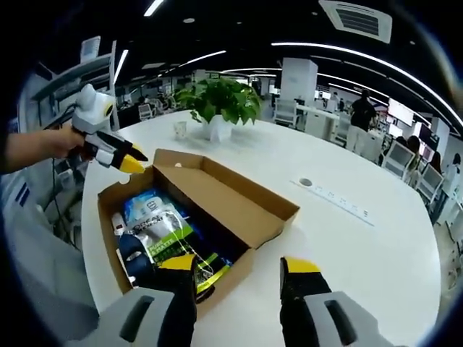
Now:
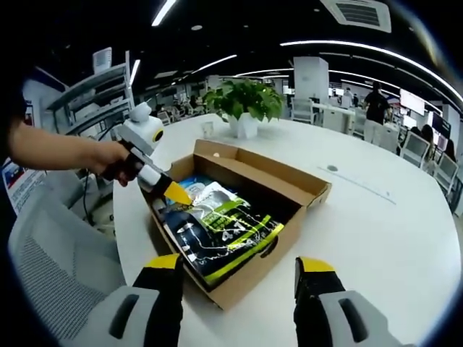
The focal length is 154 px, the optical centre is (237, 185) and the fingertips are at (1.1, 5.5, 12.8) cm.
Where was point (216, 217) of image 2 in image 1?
[163, 248]
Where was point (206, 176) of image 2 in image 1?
[164, 191]
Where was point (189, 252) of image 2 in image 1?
[136, 283]
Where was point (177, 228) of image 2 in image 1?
[127, 255]
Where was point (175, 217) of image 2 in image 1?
[126, 242]
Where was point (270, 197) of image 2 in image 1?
[220, 230]
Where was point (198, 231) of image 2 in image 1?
[144, 262]
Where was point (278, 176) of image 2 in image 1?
[242, 193]
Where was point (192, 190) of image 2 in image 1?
[149, 206]
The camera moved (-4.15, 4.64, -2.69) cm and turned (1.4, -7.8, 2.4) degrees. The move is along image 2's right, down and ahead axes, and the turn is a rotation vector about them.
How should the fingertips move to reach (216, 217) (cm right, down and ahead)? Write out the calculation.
In image 1: (163, 248)
Lens distortion: too large to triangulate
Depth by eye ~ 21.0 cm
Right of the camera = (x - centre x) * depth / focal length = (216 - 237) * 21.0 / 154 = -2.9 cm
Down from the camera = (y - centre y) * depth / focal length = (217 - 185) * 21.0 / 154 = 4.4 cm
From the fingertips = (right, down, depth) - fingertips = (-2.9, 4.4, 21.0) - (1.1, 5.5, 12.8) = (-4.0, -1.1, 8.2) cm
Would closing now pinch that exact spot? no
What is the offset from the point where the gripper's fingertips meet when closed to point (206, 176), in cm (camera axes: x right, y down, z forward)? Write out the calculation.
In image 1: (164, 191)
Lens distortion: small
Without the rotation = (164, 191) rotated by (-1.4, 7.8, -2.4) degrees = (189, 197)
Disparity in y = 197 - 176 = 21 px
Pixels from centre = 197 - 185 = 12 px
Depth = (focal length * move down - pixels from centre * move ahead) / disparity = (154 * 4.64 - 12 * (-2.69)) / 21 = (714.56 - (-32.28)) / 21 = 746.84 / 21 = 35.6 cm
Right of the camera ~ -7.4 cm
Down from the camera ~ -2.1 cm
From the fingertips = (right, down, depth) - fingertips = (-7.4, -2.1, 35.6) - (1.1, 5.5, 12.8) = (-8.5, -7.6, 22.8) cm
Would closing now pinch that exact spot? no
